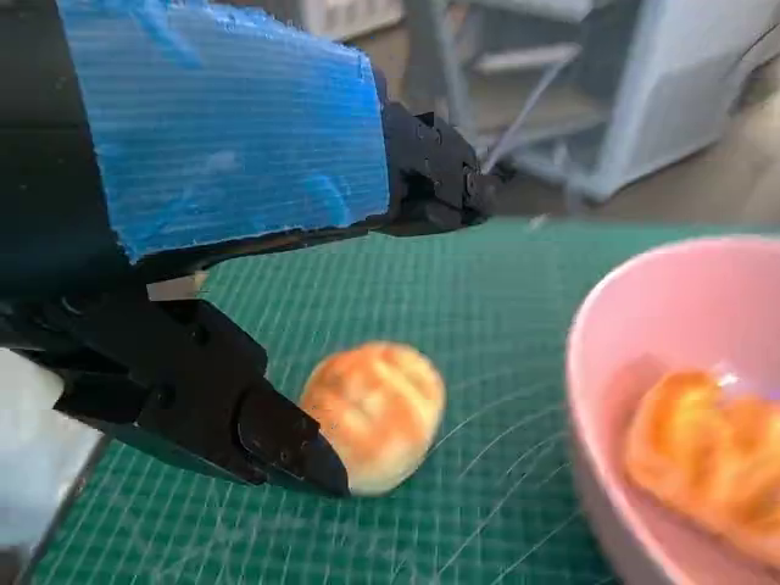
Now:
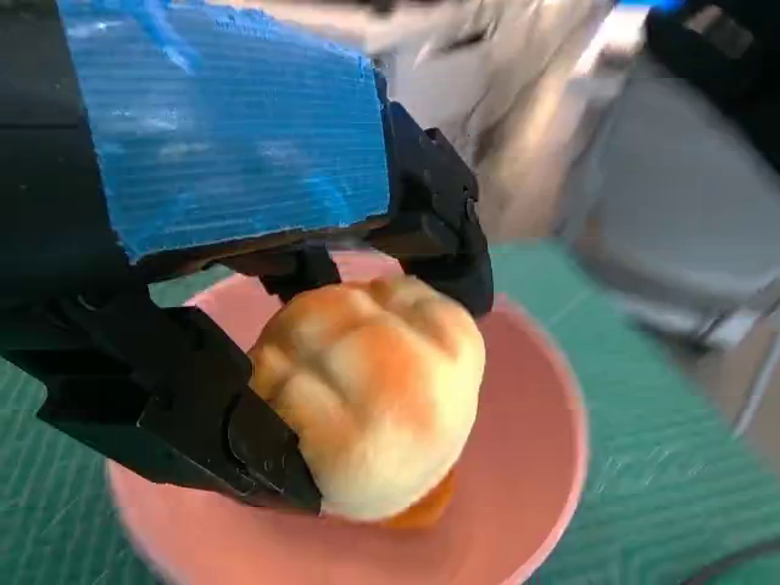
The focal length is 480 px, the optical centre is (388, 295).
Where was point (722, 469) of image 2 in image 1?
out of view
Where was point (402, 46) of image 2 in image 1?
out of view
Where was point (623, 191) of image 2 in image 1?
out of view
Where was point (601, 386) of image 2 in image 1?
out of view
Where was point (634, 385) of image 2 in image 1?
out of view
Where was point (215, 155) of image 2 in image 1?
on the gripper
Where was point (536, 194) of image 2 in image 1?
out of view
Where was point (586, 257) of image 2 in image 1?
out of view
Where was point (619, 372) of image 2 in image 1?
out of view
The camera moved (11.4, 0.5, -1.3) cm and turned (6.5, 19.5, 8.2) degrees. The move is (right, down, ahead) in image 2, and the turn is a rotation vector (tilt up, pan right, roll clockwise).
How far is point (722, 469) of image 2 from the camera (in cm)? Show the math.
In image 1: out of view, so can't triangulate
Depth by eye ≈ 29.8 cm
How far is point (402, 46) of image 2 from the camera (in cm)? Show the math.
In image 1: out of view, so can't triangulate
Depth by eye ≈ 120.1 cm
